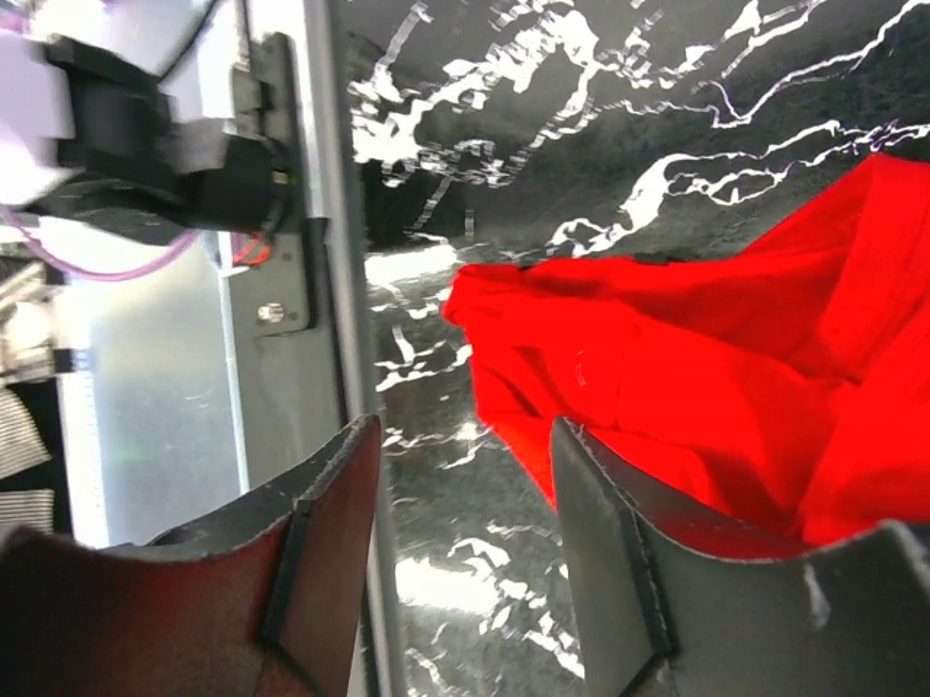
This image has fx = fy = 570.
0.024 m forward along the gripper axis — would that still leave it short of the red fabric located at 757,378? yes
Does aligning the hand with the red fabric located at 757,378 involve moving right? yes
